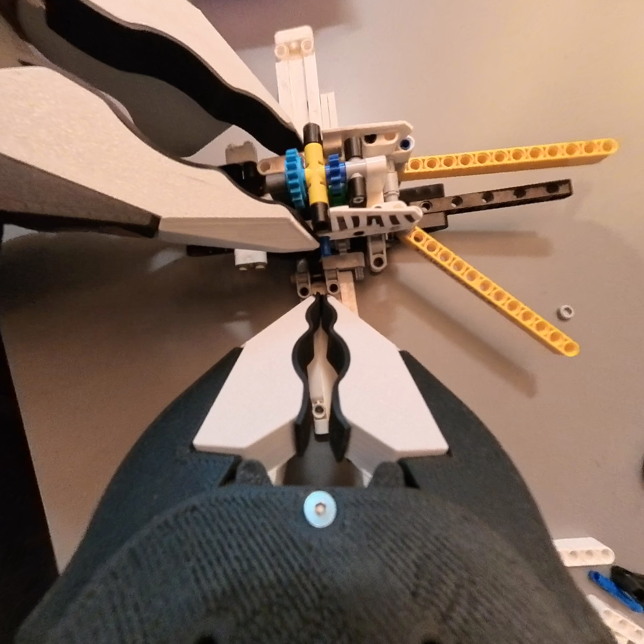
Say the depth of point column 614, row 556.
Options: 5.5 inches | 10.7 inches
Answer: 5.5 inches
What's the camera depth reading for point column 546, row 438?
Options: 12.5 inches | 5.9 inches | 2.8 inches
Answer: 5.9 inches
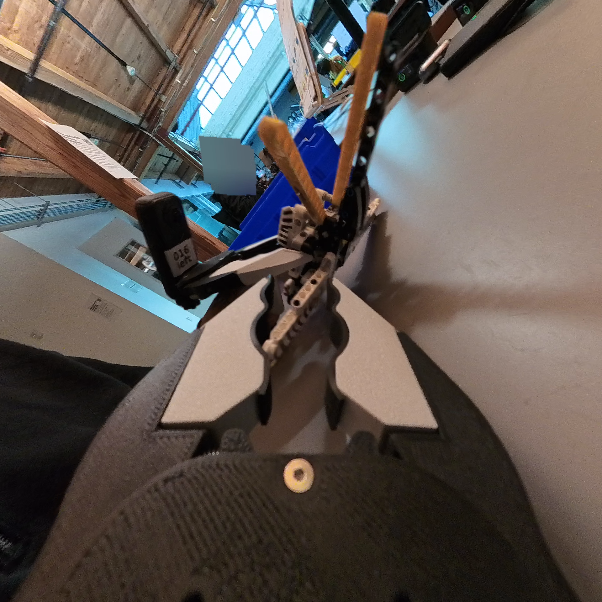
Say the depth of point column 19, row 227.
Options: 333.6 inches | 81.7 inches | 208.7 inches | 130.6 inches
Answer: 130.6 inches
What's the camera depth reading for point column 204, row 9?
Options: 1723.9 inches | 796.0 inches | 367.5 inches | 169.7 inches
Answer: 169.7 inches
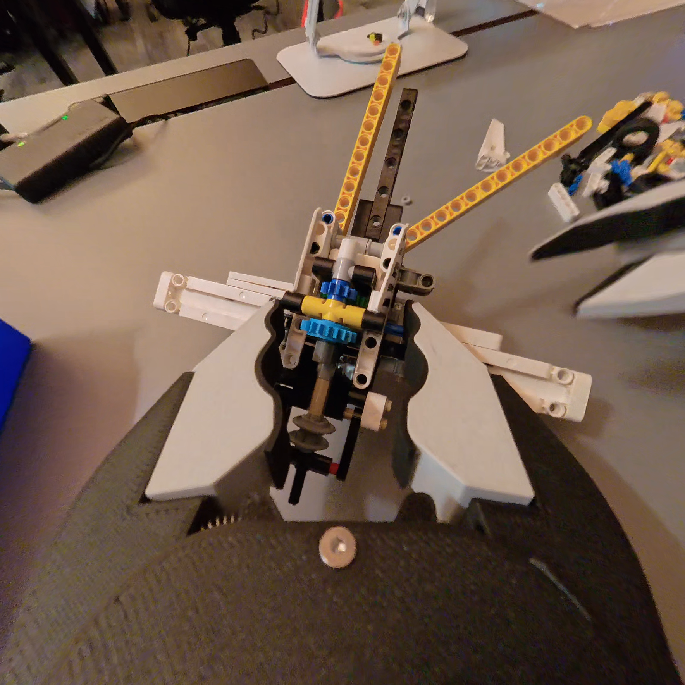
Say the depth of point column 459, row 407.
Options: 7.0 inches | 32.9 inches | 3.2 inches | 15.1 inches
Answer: 3.2 inches
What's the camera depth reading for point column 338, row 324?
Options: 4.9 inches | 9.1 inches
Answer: 4.9 inches
